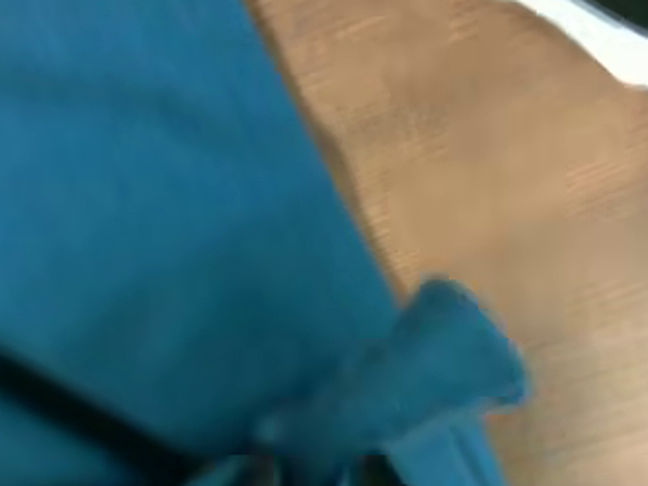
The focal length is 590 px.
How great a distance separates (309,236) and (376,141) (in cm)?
4.2

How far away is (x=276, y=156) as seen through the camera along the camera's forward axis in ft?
0.715

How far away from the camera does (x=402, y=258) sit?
0.213 m

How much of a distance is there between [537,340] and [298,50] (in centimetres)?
13.4

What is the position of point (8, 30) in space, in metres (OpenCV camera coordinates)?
(-0.123, -0.083, 0.232)

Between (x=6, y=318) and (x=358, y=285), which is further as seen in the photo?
(x=6, y=318)

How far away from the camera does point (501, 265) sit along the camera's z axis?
208 mm

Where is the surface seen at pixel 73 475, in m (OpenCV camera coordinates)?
(-0.101, 0.094, 0.235)

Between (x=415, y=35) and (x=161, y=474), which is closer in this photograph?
(x=415, y=35)

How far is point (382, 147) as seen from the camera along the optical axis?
21.2cm

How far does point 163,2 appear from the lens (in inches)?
8.77

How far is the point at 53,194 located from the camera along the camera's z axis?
23.2 cm

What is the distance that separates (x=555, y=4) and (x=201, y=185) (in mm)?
135

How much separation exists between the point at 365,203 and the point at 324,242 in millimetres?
21

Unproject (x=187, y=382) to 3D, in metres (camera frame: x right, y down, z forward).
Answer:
(-0.053, 0.054, 0.227)

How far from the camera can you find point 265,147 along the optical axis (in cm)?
21.9

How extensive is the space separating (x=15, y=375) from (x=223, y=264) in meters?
0.100

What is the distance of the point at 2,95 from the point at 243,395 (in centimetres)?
15.1

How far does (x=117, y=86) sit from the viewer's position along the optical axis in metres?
0.226

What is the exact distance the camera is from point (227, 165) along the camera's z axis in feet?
0.723
